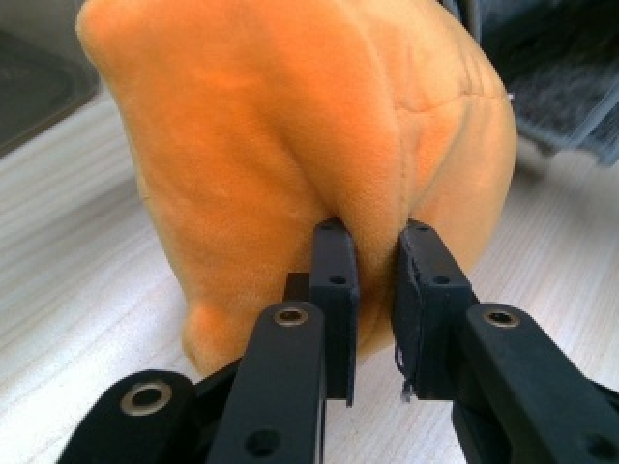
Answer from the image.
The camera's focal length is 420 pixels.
point (430, 120) camera depth ... 9cm.
point (345, 441) range from camera ... 14cm.
nearest to cam (point (223, 252)|point (391, 418)) ... Point (223, 252).
distance between point (430, 120) and point (200, 348) ... 8cm.
straight-line distance point (275, 153) to point (391, 418) ... 11cm.
camera depth of point (200, 348) ... 11cm.
est. distance point (345, 441) to point (196, 244) ... 9cm.
point (275, 153) distance from viewpoint ... 9cm.
